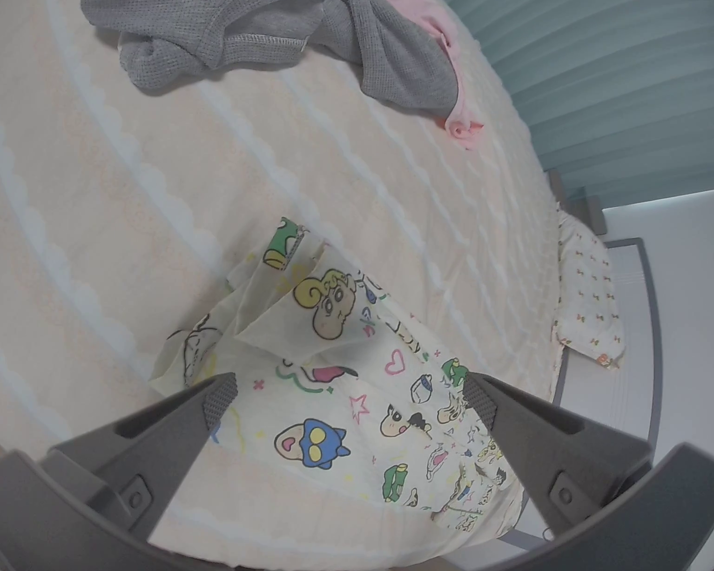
- Which sits closer to the camera, the point at column 474, row 393 or the point at column 292, row 90, in this frame?
A. the point at column 474, row 393
B. the point at column 292, row 90
- A
- Length of the straight line joining the point at column 421, row 390 and the point at column 453, row 467?
A. 0.068 meters
B. 0.041 meters
C. 0.113 meters
D. 0.189 meters
- D
- Which sits closer to the camera, the point at column 147, row 255 or the point at column 449, row 73, in this frame?
A. the point at column 147, row 255
B. the point at column 449, row 73
- A
- Estimate the distance between the camera and the point at column 421, row 390.
A. 0.091 meters
B. 0.198 meters
- B
- What's the camera depth reading for the point at column 516, row 125?
A. 0.334 meters
B. 0.688 meters
- B
